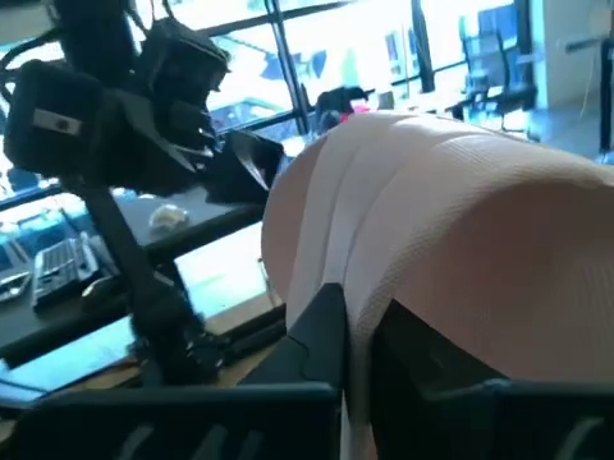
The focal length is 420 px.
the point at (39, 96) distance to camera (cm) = 25
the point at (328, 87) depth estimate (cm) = 389
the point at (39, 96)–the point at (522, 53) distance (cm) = 512
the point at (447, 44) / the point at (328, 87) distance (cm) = 144
